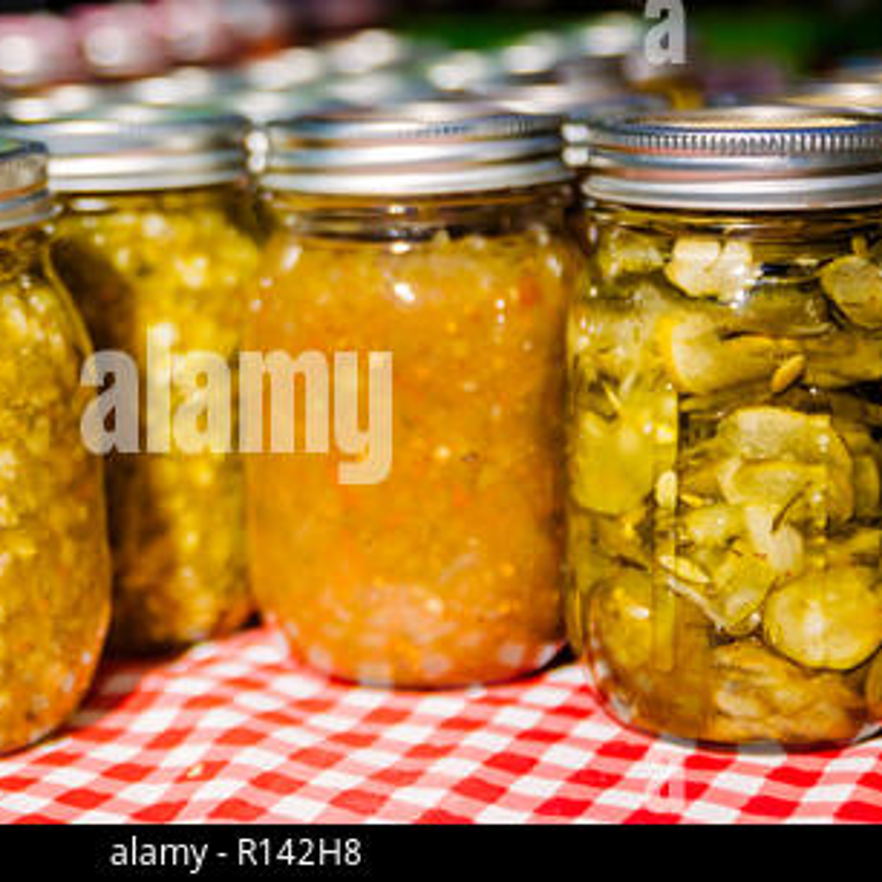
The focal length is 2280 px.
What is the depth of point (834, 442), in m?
0.475
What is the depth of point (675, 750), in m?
0.500
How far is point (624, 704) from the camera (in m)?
0.510
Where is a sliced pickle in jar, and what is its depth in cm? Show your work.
Location: (776, 698)
Edges: (713, 681), (860, 719)
Span in pixels = √((860 - 713)² + (719 - 681)²) = 152 px
Actual span ≈ 3.2 cm
Distance = focal length · actual span / span in pixels = 2280 · 3.2 / 152 = 48.0 cm
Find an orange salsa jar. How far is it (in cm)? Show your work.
Location: (448, 396)
Edges: (419, 108), (419, 684)
Span in pixels = 684 - 108 = 576 px
Actual span ≈ 13.2 cm
Distance = focal length · actual span / span in pixels = 2280 · 13.2 / 576 = 52.2 cm
